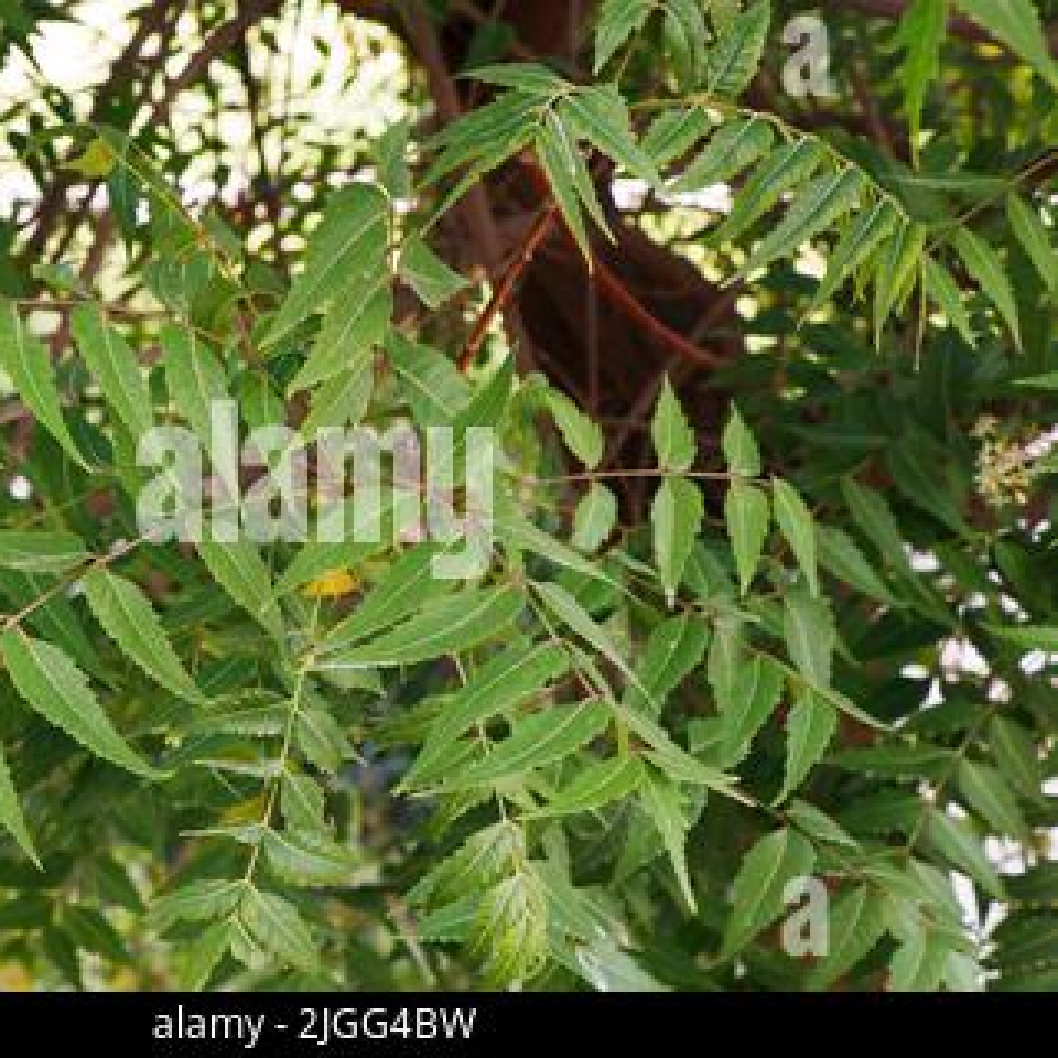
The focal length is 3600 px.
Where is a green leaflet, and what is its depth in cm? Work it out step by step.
Location: (438, 629)
Edge pixels: (325, 666), (520, 600)
Span in the image = √((520 - 325)² + (666 - 600)²) = 206 px
Actual span ≈ 6.0 cm
Depth = focal length × actual span / span in the image = 3600 × 6.0 / 206 = 104.9 cm
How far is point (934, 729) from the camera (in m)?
1.415
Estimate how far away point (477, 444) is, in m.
1.056
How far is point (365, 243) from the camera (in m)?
1.075
